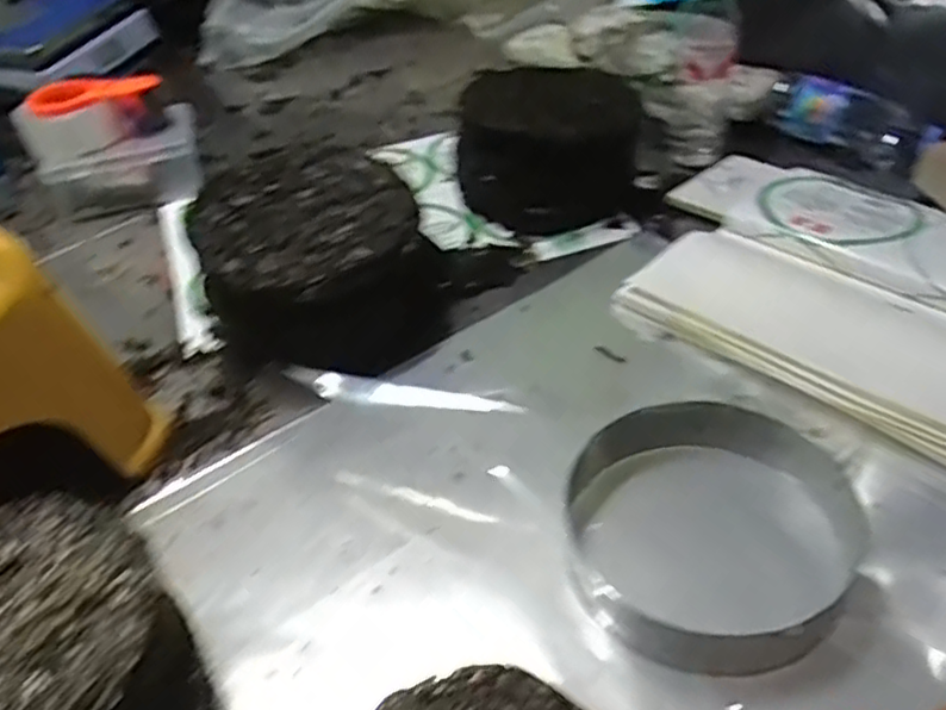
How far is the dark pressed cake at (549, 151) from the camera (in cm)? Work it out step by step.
Edges: (456, 151), (635, 151)
Physical size ≈ 20.6 cm
Size in pixels = 635 − 456 = 179 px
Focal length ≈ 780 px
Distance from the camera = focal length × physical size / size in pixels = 780 × 20.6 / 179 = 89.8 cm
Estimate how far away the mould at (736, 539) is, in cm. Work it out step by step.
Edges: (565, 531), (871, 531)
Physical size ≈ 20.5 cm
Size in pixels = 871 − 565 = 306 px
Distance from the camera = focal length × physical size / size in pixels = 780 × 20.5 / 306 = 52.3 cm
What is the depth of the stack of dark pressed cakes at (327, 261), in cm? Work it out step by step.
Edges: (198, 259), (438, 259)
Physical size ≈ 22.9 cm
Size in pixels = 438 − 198 = 240 px
Distance from the camera = focal length × physical size / size in pixels = 780 × 22.9 / 240 = 74.4 cm
